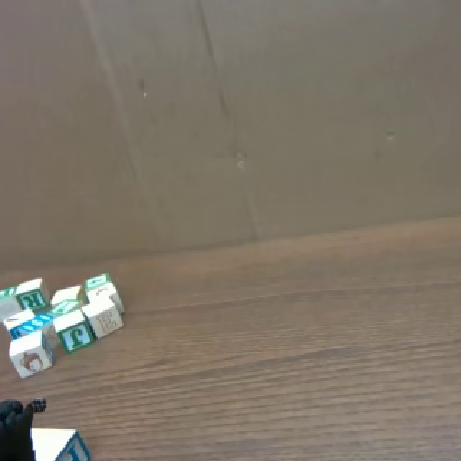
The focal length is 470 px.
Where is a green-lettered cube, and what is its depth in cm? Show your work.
Pixel: (72, 325)
Edge pixels: (65, 315), (82, 347)
Apparent size = sqrt((82 - 65)**2 + (347 - 315)**2) = 36 px
Actual size ~ 3.8 cm
Depth = focal length * actual size / apparent size = 470 * 3.8 / 36 = 49.6 cm
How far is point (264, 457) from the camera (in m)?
0.316
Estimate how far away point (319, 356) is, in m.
0.399
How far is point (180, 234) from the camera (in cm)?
68.0
